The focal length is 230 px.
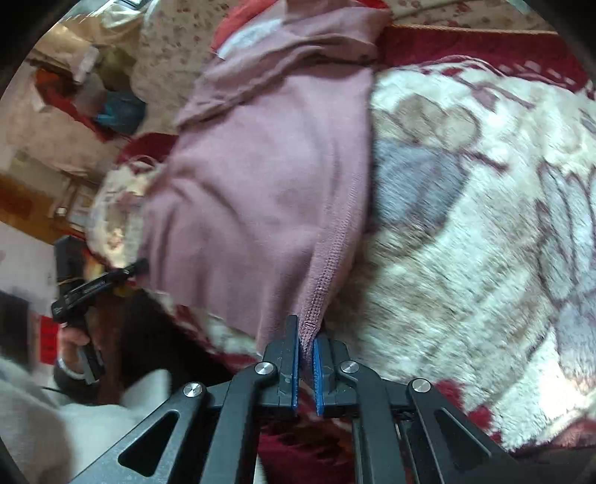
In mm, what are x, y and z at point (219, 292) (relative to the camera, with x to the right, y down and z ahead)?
(-74, 30, 205)

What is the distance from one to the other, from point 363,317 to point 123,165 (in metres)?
0.77

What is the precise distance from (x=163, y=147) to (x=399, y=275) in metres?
0.70

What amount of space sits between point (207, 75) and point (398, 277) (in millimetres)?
424

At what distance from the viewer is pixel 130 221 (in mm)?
462

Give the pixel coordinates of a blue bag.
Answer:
(120,111)

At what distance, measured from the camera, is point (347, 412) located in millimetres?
62

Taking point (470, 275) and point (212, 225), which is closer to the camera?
point (470, 275)

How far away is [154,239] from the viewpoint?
0.27 metres

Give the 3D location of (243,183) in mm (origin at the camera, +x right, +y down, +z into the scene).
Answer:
(-51, -72, 201)

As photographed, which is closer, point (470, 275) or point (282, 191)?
point (470, 275)

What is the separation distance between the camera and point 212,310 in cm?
21.5

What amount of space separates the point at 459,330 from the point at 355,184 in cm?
10.3

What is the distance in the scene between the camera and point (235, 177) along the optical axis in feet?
0.69

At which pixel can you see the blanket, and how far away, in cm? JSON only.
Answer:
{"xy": [485, 223], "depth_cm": 9.4}

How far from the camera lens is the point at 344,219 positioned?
125 millimetres

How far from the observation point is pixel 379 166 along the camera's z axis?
0.14 metres

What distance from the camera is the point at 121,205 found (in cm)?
49.0

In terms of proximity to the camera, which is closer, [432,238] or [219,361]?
[432,238]
